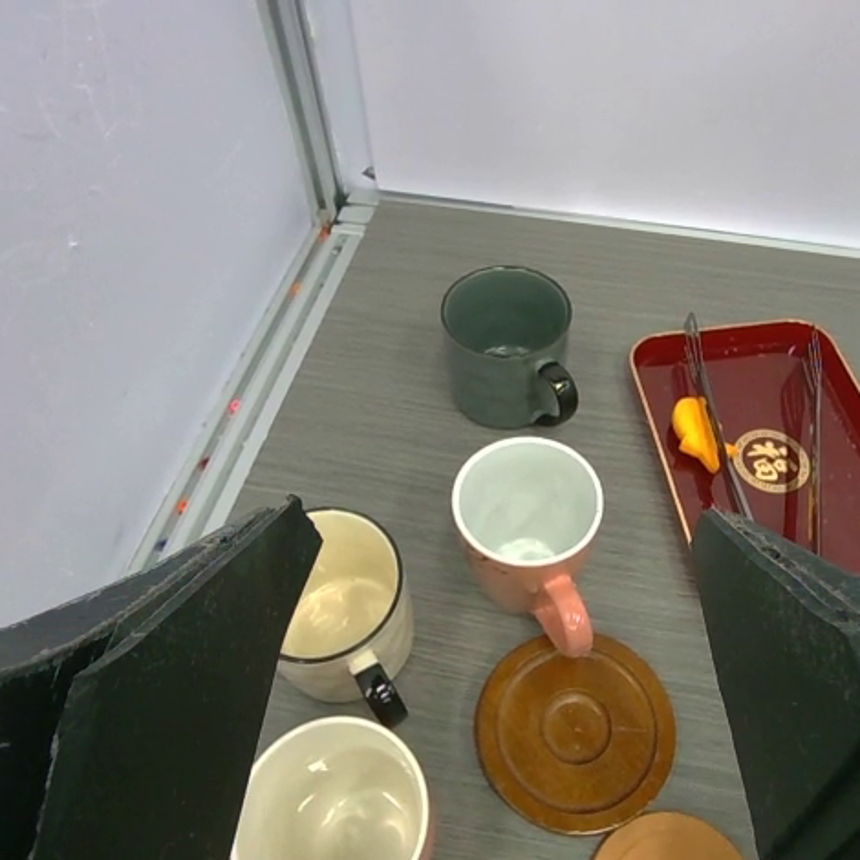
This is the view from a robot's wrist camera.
If you read the image row by row starting at the bottom edge, which of the black handle at x=379, y=694 or the pink mug at x=527, y=522 comes up first?
Answer:
The black handle.
Using screen coordinates where y increases downward, is the dy needed to move a cursor from the black handle at x=379, y=694 to the pink mug at x=527, y=522 negative or positive?
Answer:
Negative.
If this photo were printed on thin paper and viewed through the back against a light, would the pink mug at x=527, y=522 appear to the right or left of the black handle at x=379, y=694?
Answer:
Left.
If this photo were flipped left-to-right, would the pink mug at x=527, y=522 appear to the right or left of the black handle at x=379, y=694?
Answer:
Left.
